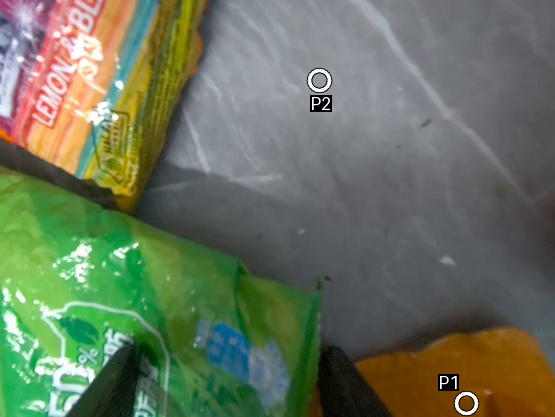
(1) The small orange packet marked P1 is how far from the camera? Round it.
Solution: Approx. 9 centimetres
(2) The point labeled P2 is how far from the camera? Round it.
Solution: Approx. 9 centimetres
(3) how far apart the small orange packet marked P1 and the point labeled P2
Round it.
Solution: Approx. 8 centimetres
